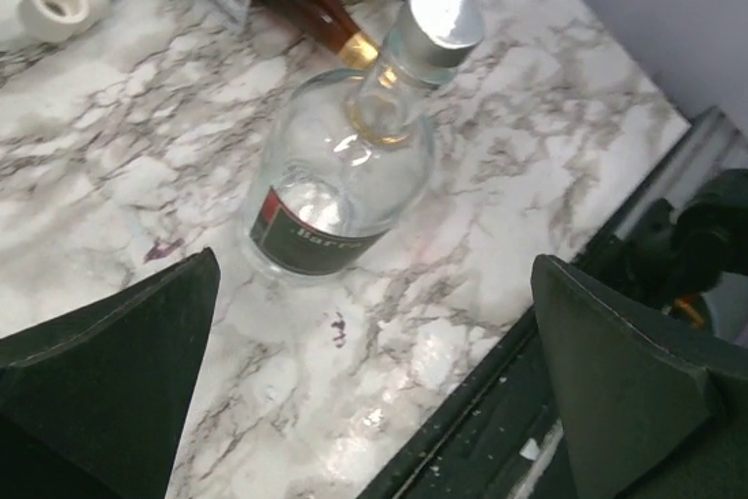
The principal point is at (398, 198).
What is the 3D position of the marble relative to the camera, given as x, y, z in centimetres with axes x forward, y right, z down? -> [37.3, -20.2, -3.9]
